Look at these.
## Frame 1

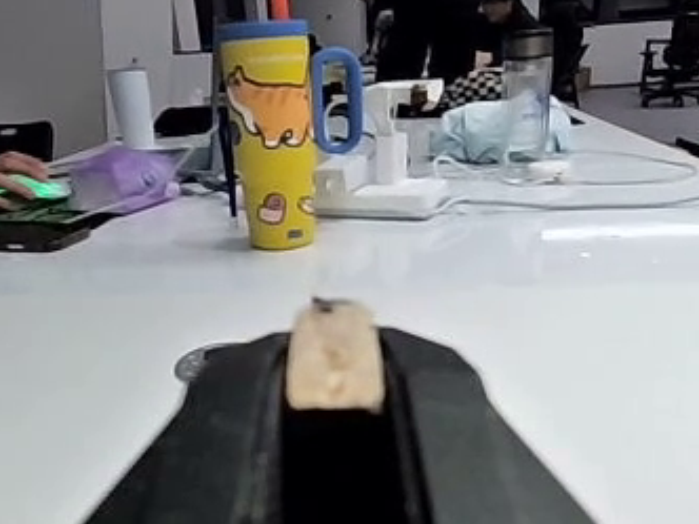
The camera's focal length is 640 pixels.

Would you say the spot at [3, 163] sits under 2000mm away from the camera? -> Yes
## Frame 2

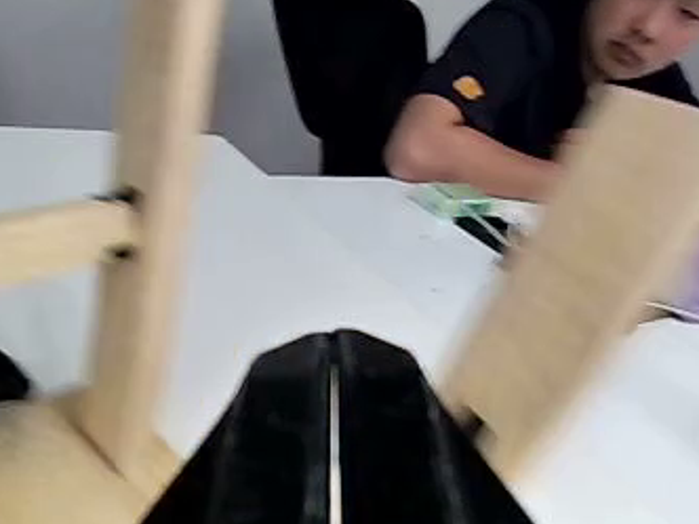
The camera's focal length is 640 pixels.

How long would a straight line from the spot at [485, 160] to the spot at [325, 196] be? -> 252mm
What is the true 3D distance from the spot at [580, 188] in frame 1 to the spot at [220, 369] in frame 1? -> 757mm
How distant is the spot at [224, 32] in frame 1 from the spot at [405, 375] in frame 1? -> 550mm
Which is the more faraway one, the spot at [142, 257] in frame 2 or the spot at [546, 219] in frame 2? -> The spot at [142, 257] in frame 2
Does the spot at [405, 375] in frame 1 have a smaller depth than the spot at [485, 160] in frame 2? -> Yes
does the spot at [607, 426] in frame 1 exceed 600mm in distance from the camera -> No
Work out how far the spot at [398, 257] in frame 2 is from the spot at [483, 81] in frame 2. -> 375mm
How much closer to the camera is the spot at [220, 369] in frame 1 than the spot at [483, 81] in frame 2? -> 833mm
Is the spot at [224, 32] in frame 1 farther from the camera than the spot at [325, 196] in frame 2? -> No
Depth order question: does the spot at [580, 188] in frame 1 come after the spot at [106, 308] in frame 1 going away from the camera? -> Yes
